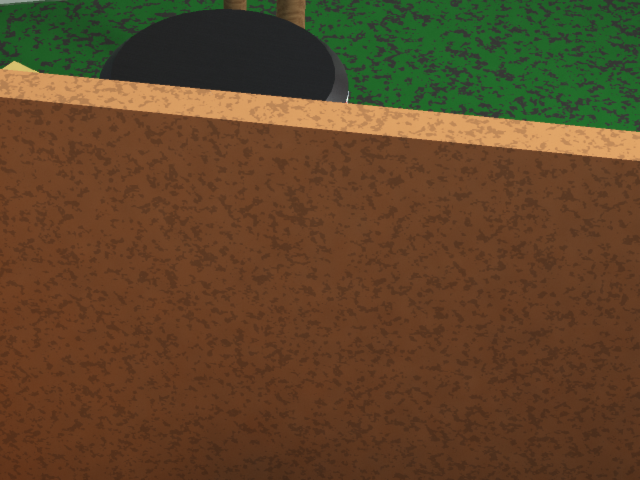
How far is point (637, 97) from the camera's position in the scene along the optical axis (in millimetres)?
2301

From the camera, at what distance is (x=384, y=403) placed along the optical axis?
469 millimetres

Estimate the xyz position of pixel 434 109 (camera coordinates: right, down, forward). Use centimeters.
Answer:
(14.4, -16.5, 227.3)

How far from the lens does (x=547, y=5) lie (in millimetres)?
2456

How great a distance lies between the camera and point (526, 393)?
1.508 ft

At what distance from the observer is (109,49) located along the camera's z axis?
2.356m

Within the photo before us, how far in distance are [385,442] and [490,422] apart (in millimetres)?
30

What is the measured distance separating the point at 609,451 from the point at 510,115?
1.818 m

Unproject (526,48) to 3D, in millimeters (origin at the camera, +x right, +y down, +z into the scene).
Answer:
(272, -253, 2378)

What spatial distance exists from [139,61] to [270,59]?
3.9 centimetres

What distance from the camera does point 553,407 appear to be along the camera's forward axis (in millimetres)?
462

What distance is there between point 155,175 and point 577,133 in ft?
0.327

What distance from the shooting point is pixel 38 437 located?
49.6 cm

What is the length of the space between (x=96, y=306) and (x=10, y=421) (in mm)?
54

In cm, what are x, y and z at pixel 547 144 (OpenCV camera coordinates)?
(5.2, -2.2, 41.0)

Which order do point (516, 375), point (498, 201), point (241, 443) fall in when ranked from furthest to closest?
point (241, 443) → point (516, 375) → point (498, 201)

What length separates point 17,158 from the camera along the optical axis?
0.431 meters

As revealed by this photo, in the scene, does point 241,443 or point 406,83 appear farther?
point 406,83

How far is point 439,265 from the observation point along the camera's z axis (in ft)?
1.428

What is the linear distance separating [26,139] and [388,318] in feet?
0.326

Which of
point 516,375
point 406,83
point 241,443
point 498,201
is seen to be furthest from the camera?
point 406,83

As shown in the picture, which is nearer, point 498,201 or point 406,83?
point 498,201

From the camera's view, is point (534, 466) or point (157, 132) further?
point (534, 466)
